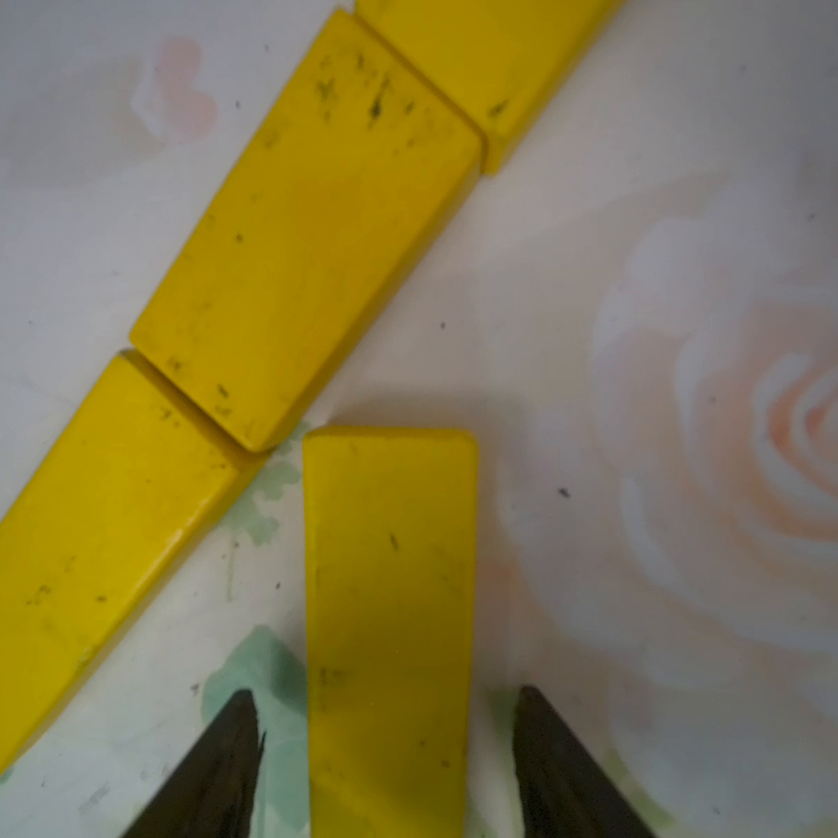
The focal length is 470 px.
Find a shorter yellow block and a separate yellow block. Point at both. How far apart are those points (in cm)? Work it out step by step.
Shorter yellow block: pixel (357, 170), depth ≈ 7.6 cm
Separate yellow block: pixel (142, 473), depth ≈ 8.6 cm
Offset in the image plane ≈ 6.1 cm
Depth offset = 8.6 − 7.6 = 1.0 cm
Total distance = √(offset in the image plane² + depth offset²) = √(6.1² + 1.0²) = 6.2 cm
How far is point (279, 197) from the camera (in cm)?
7.8
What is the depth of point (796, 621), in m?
0.090
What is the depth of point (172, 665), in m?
0.108
